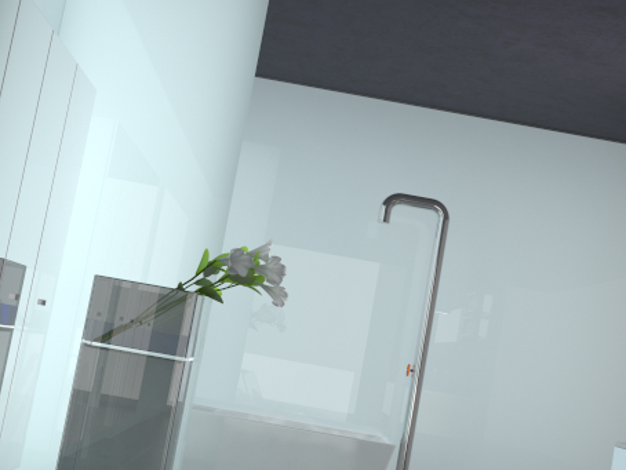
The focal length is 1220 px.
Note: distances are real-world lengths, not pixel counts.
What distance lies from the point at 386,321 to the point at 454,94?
7.26ft

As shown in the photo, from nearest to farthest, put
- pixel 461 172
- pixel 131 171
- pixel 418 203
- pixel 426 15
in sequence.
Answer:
pixel 131 171 → pixel 426 15 → pixel 418 203 → pixel 461 172

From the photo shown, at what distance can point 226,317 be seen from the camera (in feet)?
37.5

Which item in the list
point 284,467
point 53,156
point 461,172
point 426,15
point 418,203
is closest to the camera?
point 53,156

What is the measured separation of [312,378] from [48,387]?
4192 mm

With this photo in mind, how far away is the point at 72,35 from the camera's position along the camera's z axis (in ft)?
25.4

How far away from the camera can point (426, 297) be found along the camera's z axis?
10729 mm

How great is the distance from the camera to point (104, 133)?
7679 mm

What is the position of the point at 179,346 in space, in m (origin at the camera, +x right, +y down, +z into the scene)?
(-0.73, 0.61, 6.78)

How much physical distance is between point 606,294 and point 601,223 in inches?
26.3

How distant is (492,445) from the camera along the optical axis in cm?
1135

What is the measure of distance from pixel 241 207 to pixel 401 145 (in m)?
1.63

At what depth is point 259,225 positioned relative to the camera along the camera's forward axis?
37.7 feet

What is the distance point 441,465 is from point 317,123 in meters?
3.40

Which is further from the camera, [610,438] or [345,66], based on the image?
[610,438]

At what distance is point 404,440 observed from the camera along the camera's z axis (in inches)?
417

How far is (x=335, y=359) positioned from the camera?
37.4 ft

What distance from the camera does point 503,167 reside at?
1161 centimetres

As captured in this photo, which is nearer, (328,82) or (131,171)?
(131,171)

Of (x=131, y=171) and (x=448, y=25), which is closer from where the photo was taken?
(x=131, y=171)

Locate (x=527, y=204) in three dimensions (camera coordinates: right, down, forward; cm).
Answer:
(204, -29, 1158)

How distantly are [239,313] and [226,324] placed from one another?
15 cm

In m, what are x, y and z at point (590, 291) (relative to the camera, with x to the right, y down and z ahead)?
(2.63, 0.53, 11.51)
